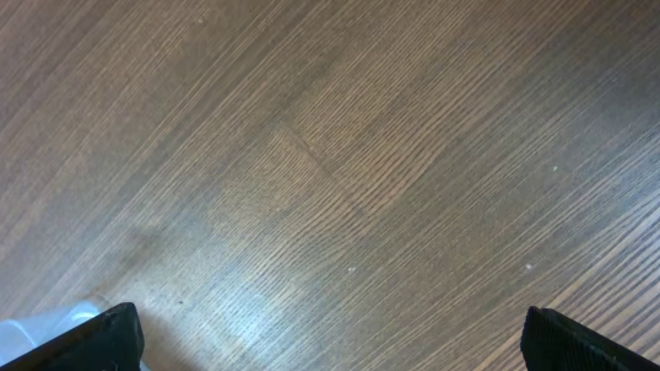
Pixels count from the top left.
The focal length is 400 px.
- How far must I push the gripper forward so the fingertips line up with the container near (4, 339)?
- 4.4 inches or so.
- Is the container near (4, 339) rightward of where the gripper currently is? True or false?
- false
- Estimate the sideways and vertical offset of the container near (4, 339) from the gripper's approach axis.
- Shift 8.4 inches left and 4.9 inches down.
